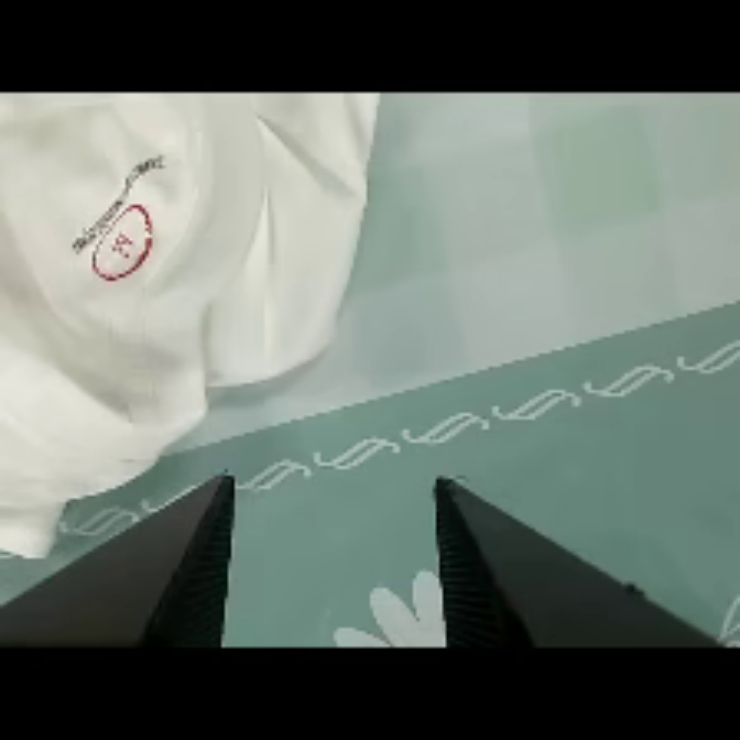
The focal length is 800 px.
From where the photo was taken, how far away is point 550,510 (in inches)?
12.01

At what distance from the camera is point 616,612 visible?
3.04 inches

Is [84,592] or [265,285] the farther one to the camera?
[265,285]

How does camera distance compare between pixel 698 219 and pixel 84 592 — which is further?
pixel 698 219

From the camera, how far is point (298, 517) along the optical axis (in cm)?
30.9

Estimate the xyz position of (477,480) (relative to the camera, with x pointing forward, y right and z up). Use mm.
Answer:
(304, 51, -37)

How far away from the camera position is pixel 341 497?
12.09 inches

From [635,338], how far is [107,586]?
0.254m

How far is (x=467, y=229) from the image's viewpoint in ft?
0.953

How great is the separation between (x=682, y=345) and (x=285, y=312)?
147 millimetres

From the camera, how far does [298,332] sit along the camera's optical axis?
0.911ft

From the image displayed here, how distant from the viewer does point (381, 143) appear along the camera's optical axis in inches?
11.27

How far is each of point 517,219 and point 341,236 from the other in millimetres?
64

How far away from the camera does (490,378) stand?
0.300 meters

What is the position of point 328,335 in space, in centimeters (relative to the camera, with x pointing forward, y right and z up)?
(29.3, -0.6, 1.8)

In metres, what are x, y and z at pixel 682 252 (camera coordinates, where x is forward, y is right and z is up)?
(0.289, 0.123, 0.048)

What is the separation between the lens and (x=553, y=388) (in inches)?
11.79

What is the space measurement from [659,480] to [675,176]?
11.3 centimetres

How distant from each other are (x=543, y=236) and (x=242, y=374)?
120 millimetres
